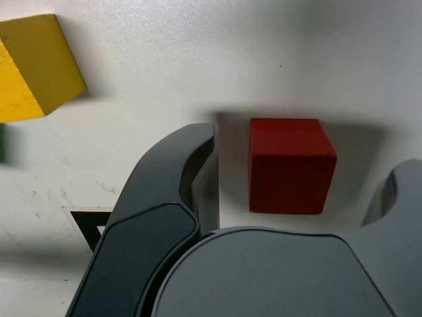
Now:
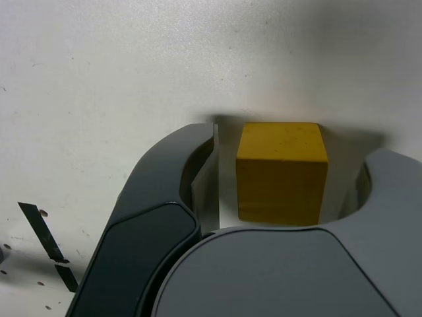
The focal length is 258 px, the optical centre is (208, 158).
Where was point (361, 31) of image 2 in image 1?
out of view
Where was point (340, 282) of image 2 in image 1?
on the gripper
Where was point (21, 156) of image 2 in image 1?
out of view
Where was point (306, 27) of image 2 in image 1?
out of view
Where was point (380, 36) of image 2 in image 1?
out of view
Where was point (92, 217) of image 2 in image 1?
out of view
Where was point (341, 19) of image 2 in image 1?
out of view
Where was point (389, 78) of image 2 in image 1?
out of view
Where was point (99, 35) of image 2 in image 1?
out of view
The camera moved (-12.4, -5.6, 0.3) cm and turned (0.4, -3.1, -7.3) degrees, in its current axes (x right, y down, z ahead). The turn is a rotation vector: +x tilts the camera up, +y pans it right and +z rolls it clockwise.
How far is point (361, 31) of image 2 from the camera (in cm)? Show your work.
Match in image 1: out of view, so can't triangulate
Depth ≈ 10.7 cm
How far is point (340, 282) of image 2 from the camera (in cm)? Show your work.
Match in image 1: it moves with the camera, so can't triangulate
Depth ≈ 5.1 cm
